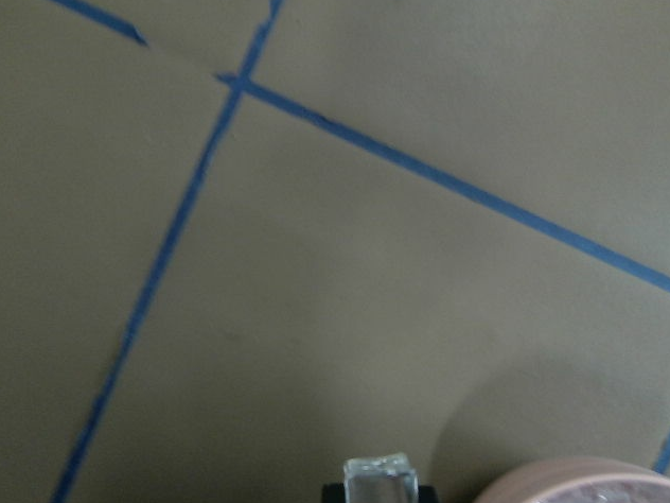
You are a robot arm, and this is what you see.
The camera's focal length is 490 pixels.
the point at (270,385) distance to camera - 0.370m
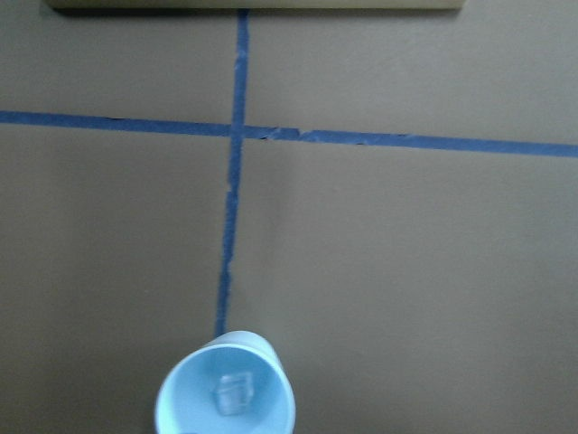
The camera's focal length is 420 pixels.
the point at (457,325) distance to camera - 0.322m
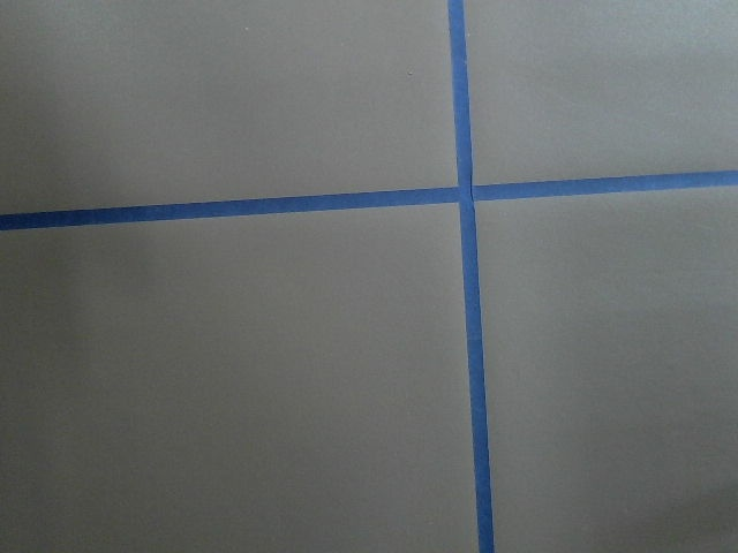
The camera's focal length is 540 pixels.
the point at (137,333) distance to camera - 0.345m
